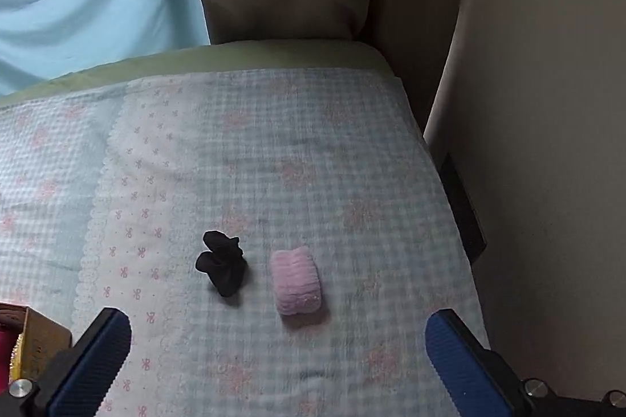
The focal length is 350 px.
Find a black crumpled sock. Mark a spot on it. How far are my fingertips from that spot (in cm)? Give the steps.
Where the fingertips would meet: pixel (279, 310), depth ≈ 12.9 cm
Black crumpled sock: pixel (223, 262), depth ≈ 41.4 cm
Forward = object depth − fingertip depth = 41.4 − 12.9 = 28.5 cm
Right of the fingertips ≈ -6.5 cm
Down from the fingertips ≈ 2.2 cm
Straight-line distance = √(forward² + right² + down²) = √(28.5² + (-6.5)² + 2.2²) = 29.3 cm
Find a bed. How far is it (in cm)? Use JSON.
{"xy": [252, 393], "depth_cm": 35.8}
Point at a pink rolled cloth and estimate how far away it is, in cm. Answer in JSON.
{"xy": [297, 282], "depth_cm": 38.5}
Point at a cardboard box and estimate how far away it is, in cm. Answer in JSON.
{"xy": [41, 339], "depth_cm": 33.2}
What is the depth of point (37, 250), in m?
0.47
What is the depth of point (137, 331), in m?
0.40
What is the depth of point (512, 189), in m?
0.52
